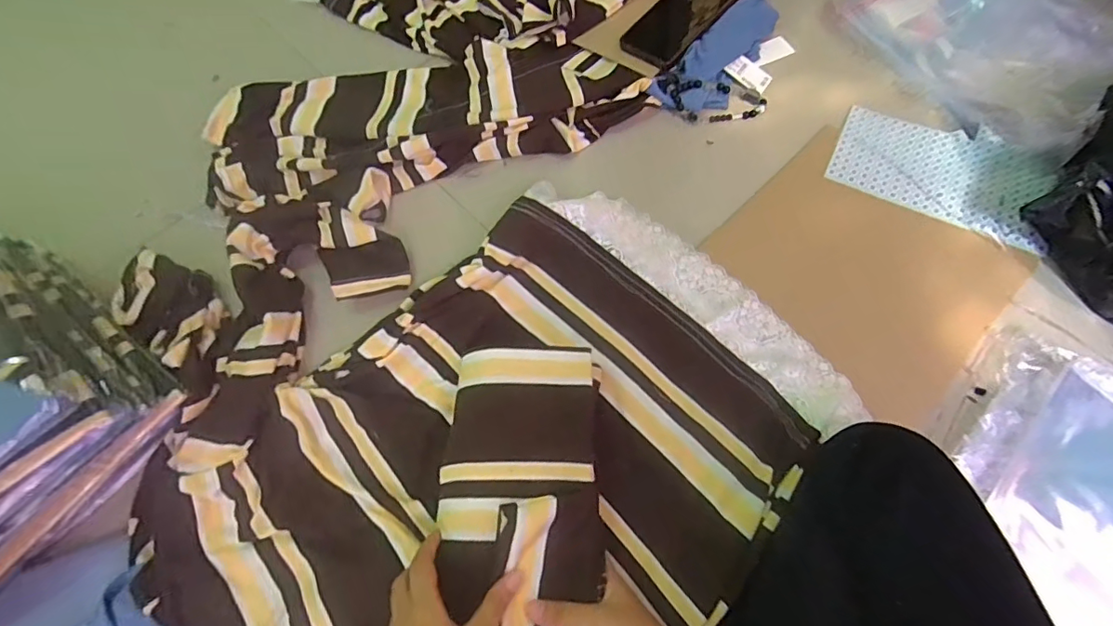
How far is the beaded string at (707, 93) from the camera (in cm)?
64.2
